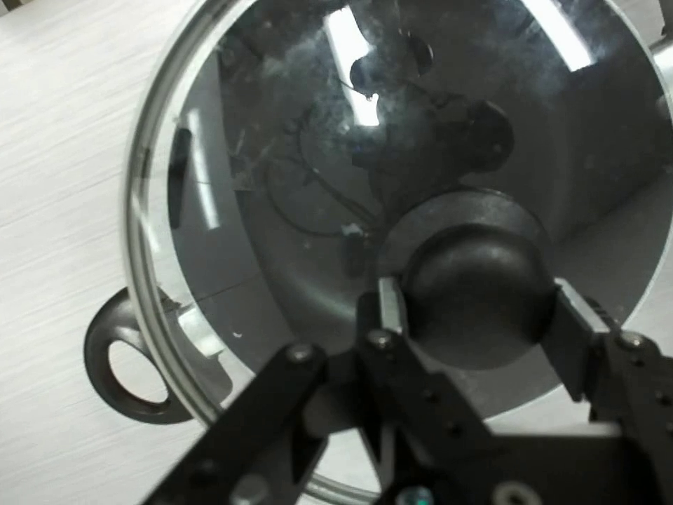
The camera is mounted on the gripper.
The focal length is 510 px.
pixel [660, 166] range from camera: 18 cm
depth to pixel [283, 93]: 18 cm
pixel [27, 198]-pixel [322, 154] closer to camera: pixel [322, 154]
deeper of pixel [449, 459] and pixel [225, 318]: pixel [225, 318]
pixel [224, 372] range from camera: 22 cm
